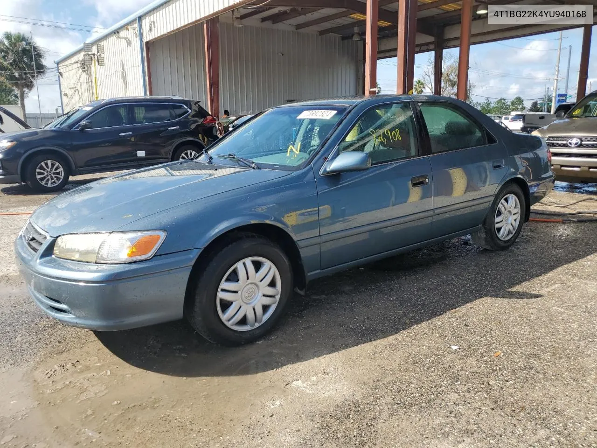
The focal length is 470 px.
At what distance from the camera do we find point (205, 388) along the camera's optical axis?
2.47m

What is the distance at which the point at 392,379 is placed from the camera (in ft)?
8.24

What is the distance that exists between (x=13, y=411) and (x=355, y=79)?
71.9 feet

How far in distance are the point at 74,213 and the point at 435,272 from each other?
2951 millimetres

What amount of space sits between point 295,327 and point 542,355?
1505 millimetres

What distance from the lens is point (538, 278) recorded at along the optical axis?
3963mm

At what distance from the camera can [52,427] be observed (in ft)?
7.20

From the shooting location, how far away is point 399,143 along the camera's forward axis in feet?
12.1

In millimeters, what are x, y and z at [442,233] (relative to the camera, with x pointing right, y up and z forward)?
(1243, -82, 4016)

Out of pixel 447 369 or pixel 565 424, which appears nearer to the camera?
pixel 565 424

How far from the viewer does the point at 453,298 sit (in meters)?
3.56

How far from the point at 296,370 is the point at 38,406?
52.6 inches

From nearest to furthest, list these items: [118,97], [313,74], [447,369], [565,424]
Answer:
[565,424]
[447,369]
[118,97]
[313,74]

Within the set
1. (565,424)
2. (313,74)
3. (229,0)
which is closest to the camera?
(565,424)

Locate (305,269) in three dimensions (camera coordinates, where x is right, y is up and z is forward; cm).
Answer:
(5, -31, 313)

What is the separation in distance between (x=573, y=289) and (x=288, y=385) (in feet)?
8.52

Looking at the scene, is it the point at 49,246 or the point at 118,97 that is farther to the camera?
the point at 118,97

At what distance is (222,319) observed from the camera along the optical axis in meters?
2.76

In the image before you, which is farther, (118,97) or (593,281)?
(118,97)

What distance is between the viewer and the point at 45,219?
2902 mm

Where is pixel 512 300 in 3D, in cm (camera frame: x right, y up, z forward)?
(161, -58, 350)

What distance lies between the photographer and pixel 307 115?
3.72 metres

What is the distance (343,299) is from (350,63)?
20226 millimetres
